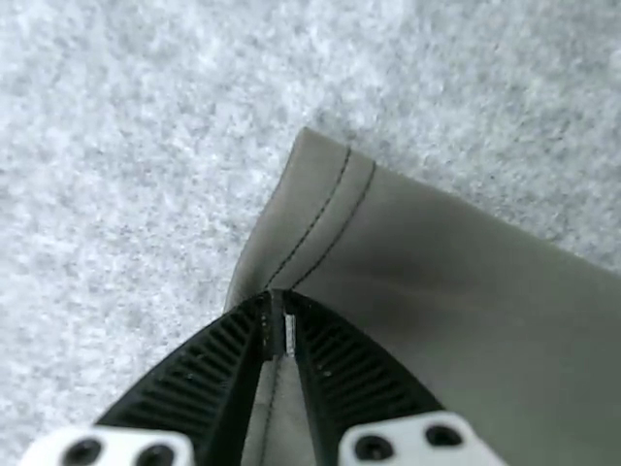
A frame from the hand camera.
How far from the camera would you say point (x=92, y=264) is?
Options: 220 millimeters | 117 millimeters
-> 117 millimeters
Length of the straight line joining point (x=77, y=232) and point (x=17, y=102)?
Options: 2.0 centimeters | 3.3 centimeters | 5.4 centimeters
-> 3.3 centimeters
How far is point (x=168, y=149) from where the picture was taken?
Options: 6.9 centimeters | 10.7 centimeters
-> 10.7 centimeters
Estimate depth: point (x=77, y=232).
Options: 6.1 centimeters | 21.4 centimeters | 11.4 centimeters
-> 11.4 centimeters
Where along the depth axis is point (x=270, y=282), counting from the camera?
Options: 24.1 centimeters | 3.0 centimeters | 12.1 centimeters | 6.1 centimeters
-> 12.1 centimeters
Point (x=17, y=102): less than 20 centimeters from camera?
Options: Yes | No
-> Yes
